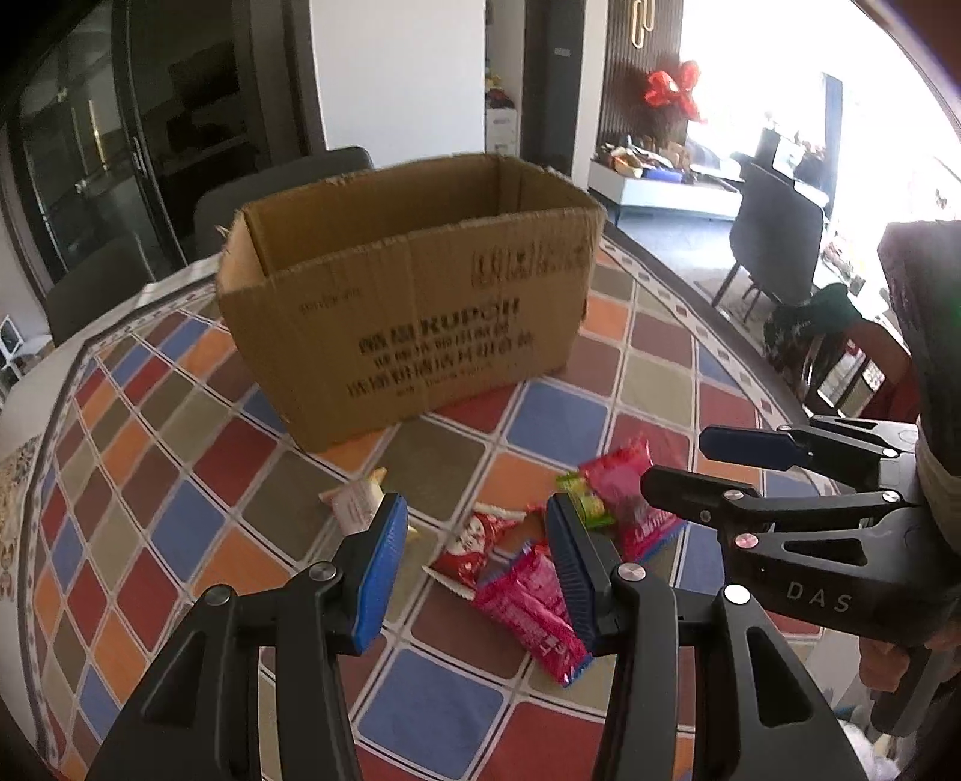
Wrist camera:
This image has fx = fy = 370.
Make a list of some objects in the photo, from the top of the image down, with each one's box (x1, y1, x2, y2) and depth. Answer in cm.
- gray chair: [193, 147, 372, 258], 48.3 cm
- brown cardboard box: [217, 155, 605, 452], 18.0 cm
- white cabinet: [588, 161, 741, 224], 205.8 cm
- red candy wrapper: [580, 436, 681, 561], 22.0 cm
- beige snack packet: [319, 467, 416, 536], 20.9 cm
- green snack packet: [556, 472, 616, 529], 21.9 cm
- red candy wrapper: [430, 503, 526, 589], 19.7 cm
- red candy wrapper: [473, 546, 592, 687], 18.4 cm

